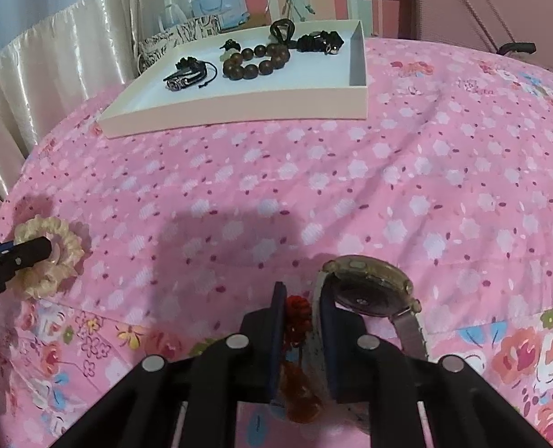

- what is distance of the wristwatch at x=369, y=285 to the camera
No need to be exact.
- Close to 10 cm.
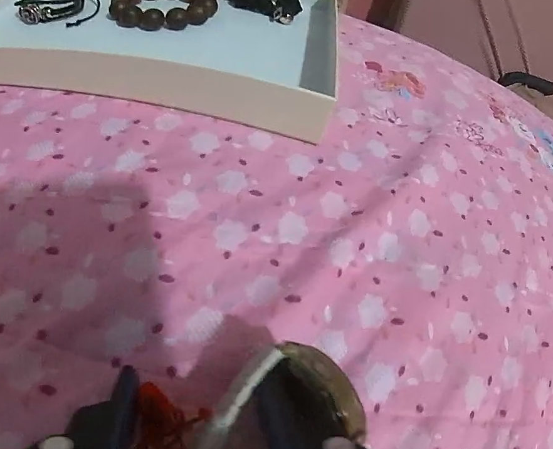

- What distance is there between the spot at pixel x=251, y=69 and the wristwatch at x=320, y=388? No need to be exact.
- That's roughly 22 cm.
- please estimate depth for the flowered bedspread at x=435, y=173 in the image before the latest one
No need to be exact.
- 17 cm from the camera.
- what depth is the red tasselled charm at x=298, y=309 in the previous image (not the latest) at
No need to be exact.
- It's 10 cm away.
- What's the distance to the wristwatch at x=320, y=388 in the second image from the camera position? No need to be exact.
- Estimated at 11 cm.
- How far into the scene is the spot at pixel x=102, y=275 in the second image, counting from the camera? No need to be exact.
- Its depth is about 14 cm.
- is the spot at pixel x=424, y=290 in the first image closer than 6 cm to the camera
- No
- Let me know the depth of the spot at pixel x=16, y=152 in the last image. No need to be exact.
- Somewhere near 17 cm.
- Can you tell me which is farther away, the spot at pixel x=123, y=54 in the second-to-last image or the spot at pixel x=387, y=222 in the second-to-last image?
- That's the spot at pixel x=123, y=54 in the second-to-last image.
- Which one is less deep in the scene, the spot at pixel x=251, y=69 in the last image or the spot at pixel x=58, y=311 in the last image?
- It looks like the spot at pixel x=58, y=311 in the last image is nearer.
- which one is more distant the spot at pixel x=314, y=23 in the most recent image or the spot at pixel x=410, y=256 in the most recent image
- I think the spot at pixel x=314, y=23 in the most recent image.
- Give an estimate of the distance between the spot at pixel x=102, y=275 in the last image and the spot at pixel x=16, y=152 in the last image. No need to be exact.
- That's roughly 10 cm.
